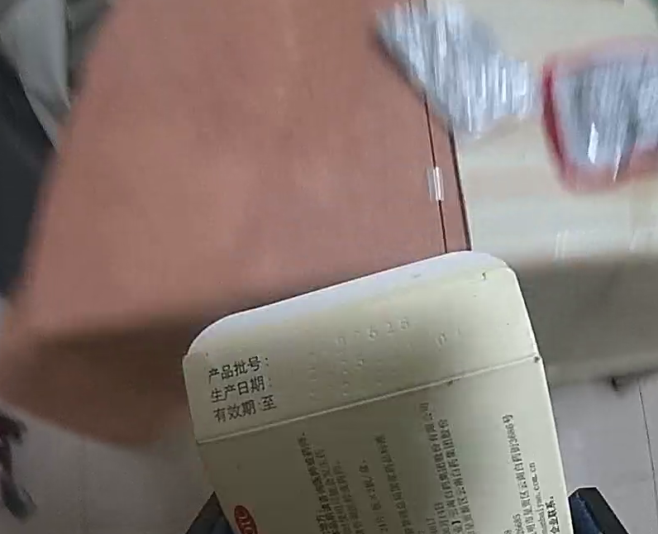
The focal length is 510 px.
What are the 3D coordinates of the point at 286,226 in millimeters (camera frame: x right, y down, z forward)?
(-19, -18, 227)

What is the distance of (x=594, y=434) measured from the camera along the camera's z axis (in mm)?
748

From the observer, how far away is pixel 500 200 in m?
0.212

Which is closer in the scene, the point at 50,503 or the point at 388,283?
the point at 388,283

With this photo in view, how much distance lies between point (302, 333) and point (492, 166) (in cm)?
15.8

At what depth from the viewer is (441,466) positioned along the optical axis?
0.089 m

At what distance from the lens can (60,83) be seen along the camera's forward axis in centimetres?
78.2

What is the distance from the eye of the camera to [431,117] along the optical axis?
0.779 feet

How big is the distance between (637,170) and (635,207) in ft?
0.072

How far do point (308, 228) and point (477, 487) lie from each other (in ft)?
0.501

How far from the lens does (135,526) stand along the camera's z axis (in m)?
0.846

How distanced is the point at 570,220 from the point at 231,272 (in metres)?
0.149

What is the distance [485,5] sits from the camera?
10.53 inches

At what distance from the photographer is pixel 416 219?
216 mm

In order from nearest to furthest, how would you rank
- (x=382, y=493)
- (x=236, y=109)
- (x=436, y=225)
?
(x=382, y=493) < (x=436, y=225) < (x=236, y=109)

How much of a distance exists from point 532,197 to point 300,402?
0.159 metres

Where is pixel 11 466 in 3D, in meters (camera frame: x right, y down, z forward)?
(-0.732, 0.398, 0.921)

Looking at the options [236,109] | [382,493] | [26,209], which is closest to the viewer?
[382,493]

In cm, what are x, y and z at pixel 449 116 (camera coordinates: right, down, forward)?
(5.6, -7.4, 23.6)

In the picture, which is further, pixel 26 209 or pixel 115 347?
pixel 26 209

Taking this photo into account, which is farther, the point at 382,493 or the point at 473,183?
the point at 473,183

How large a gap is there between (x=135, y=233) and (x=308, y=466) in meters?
0.185

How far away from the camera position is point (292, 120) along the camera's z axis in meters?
0.253
